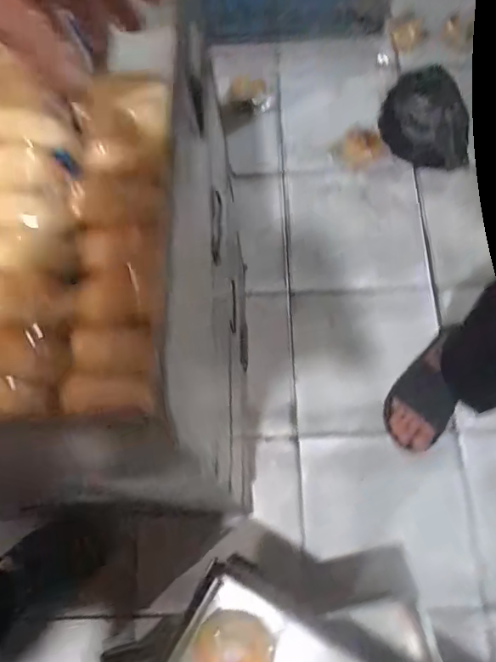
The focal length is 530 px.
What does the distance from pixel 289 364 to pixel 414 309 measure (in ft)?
0.91

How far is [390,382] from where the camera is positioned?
1055mm

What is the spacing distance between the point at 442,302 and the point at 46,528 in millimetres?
890

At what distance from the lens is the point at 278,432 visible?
1.02 metres

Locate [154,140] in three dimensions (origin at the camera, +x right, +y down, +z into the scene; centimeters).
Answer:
(-7.5, -15.2, 42.5)

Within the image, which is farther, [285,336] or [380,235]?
[380,235]

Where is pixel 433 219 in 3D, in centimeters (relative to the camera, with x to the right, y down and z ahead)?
(40.6, -24.3, 116.3)

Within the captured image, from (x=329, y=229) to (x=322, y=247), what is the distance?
0.144 ft

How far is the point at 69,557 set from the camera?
95.5 centimetres

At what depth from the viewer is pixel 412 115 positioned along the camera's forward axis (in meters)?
1.14

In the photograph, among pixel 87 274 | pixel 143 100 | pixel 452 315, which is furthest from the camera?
pixel 452 315

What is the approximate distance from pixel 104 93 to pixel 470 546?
929 mm

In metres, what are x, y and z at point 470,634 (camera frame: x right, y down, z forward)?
(0.370, 0.503, 0.883)

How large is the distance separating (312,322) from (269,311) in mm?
94

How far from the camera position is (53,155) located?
1.427ft

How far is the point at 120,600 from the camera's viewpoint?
0.95 m

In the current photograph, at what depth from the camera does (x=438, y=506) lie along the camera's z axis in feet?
3.17

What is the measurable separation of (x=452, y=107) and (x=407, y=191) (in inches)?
7.39

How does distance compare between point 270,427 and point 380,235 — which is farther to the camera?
point 380,235

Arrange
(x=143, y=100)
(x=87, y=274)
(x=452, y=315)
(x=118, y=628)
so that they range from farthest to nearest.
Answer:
(x=452, y=315)
(x=118, y=628)
(x=143, y=100)
(x=87, y=274)

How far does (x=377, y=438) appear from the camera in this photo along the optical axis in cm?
101.8

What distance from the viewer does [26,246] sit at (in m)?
0.43

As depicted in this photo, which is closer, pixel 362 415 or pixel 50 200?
pixel 50 200
